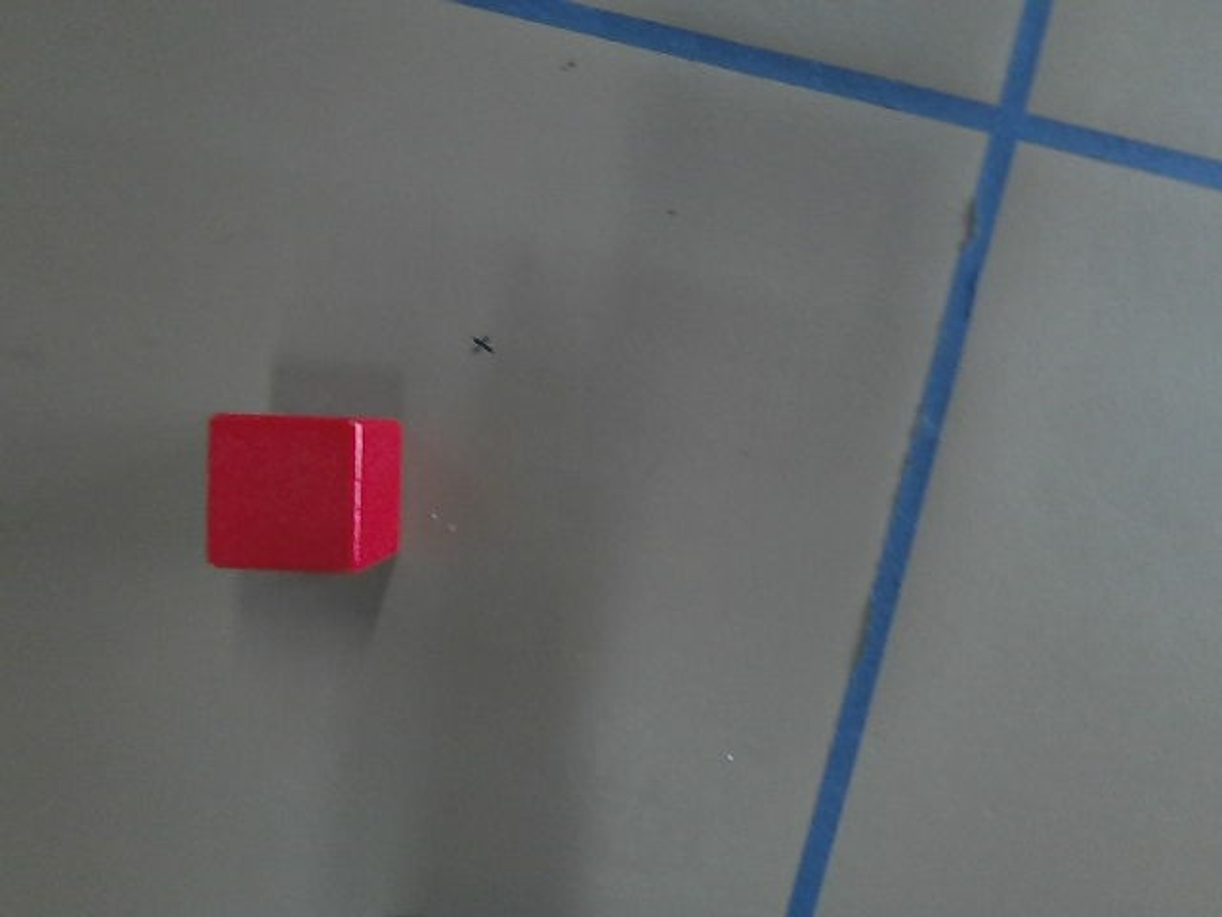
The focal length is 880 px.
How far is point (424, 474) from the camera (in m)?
0.33
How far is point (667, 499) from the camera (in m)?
0.33
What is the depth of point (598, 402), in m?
0.33
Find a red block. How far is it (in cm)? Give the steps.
Position in the image: (302, 488)
Edges: (209, 492), (400, 492)
Span in pixels = 400 - 209 = 191 px
Real span ≈ 6.4 cm
Distance from the camera = focal length × real span / span in pixels = 880 × 6.4 / 191 = 29.5 cm
